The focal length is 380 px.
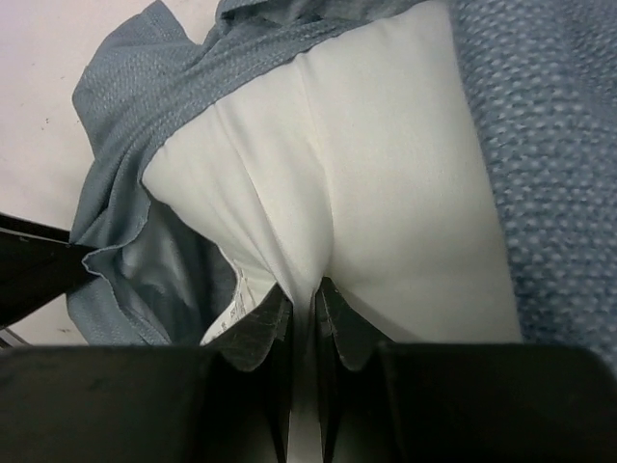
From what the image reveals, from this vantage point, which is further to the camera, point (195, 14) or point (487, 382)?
point (195, 14)

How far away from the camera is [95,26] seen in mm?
396

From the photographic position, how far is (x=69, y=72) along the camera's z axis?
1.320ft

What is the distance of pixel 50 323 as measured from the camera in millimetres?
404

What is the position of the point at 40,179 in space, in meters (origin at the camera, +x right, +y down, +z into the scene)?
(-0.291, -0.054, 0.408)

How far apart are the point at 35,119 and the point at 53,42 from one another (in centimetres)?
8.6

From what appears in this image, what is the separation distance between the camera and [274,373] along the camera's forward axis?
6.8 cm

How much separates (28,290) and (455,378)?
0.881 ft

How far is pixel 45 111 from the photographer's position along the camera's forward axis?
40.8 cm

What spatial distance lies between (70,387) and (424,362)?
30 mm

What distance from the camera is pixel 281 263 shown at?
5.14 inches

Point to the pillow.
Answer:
[386,174]

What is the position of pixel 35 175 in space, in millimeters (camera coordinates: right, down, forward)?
(-298, -59, 410)

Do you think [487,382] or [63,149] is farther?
[63,149]

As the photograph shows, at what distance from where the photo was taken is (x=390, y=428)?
0.03 meters

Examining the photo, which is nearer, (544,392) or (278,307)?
(544,392)

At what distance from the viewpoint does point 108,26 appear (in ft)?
1.29
